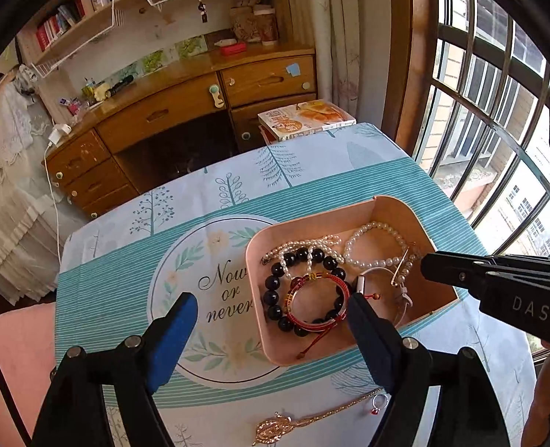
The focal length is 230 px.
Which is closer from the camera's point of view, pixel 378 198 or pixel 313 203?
pixel 378 198

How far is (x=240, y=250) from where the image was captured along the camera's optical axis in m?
0.263

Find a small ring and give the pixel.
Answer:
[377, 402]

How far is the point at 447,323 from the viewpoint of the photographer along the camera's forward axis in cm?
17.6

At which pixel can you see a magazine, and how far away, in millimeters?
(305, 120), 599 millimeters

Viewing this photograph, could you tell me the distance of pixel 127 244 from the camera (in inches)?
11.47

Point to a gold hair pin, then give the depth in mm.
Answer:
(307, 420), 145 mm

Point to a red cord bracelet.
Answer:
[316, 299]

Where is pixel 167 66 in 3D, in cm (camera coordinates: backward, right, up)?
(-85.4, -53.5, 81.2)

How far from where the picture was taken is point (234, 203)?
1.011 ft

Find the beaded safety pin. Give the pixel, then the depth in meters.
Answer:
[401, 267], 0.201 meters

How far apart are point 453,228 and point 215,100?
0.775 meters

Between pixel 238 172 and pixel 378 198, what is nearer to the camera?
pixel 378 198

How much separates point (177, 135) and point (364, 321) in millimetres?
1209

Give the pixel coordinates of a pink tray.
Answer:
(399, 212)

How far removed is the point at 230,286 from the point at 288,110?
1.955 ft

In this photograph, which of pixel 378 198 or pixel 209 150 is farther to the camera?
pixel 209 150

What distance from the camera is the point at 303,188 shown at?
30.8cm

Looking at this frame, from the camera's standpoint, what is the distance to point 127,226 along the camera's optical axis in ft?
1.031

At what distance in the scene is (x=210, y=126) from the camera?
0.938 meters

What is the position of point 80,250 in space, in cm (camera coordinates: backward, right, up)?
(-30.1, -35.6, -4.2)

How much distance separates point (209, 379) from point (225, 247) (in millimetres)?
153

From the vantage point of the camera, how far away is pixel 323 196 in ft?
0.972
